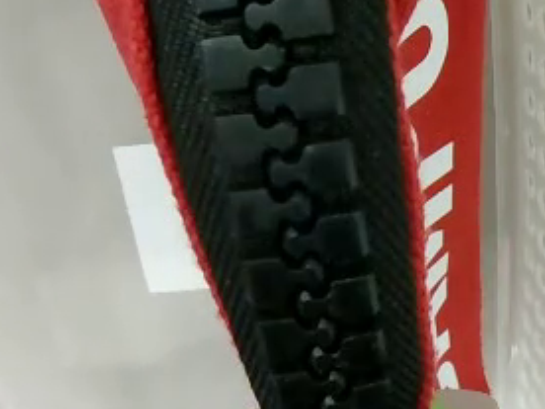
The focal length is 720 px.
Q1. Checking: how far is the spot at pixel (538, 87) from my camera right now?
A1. 17 cm.

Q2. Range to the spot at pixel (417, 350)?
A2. 8 cm.

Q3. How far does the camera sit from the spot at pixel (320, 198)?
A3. 7 cm.

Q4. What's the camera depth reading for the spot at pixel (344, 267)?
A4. 7 cm.

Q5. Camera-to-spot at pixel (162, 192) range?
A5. 21 cm.

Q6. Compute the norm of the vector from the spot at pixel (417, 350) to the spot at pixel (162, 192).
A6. 14 cm.

